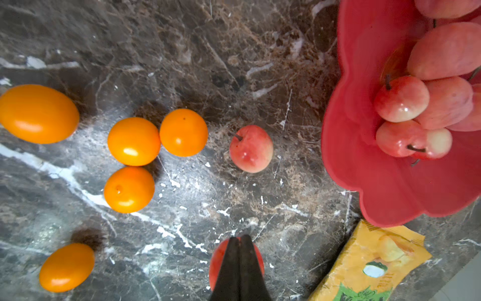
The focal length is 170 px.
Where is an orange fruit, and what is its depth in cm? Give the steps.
Location: (184, 133)
Edges: (176, 155), (191, 110)
Apparent span = sqrt((191 - 176)^2 + (155 - 110)^2) = 47 px
Physical span: about 3.2 cm
Depth = focal length * physical span / apparent span = 170 * 3.2 / 47 = 11.6 cm
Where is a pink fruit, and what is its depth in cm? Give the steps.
Location: (251, 149)
Edges: (238, 167), (265, 131)
Apparent span = sqrt((265 - 238)^2 + (167 - 131)^2) = 45 px
Physical span: about 3.2 cm
Depth = focal length * physical span / apparent span = 170 * 3.2 / 45 = 12.1 cm
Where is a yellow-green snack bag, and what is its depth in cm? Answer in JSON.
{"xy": [381, 253], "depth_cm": 22.2}
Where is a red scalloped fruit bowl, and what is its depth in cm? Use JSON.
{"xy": [433, 188], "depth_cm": 17.4}
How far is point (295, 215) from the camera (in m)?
0.198
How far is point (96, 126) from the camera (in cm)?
12.8
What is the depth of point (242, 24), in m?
0.126
